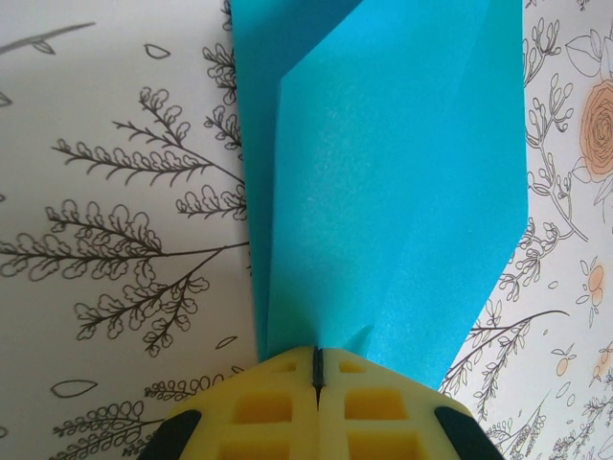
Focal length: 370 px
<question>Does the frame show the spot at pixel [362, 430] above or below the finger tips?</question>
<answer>Below.</answer>
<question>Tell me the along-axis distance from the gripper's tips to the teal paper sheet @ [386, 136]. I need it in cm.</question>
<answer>2.6 cm.</answer>
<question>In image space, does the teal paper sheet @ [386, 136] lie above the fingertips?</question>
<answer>Yes.</answer>
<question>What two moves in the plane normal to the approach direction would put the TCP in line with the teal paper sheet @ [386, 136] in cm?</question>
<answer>Right: 1.7 cm, up: 5.2 cm.</answer>
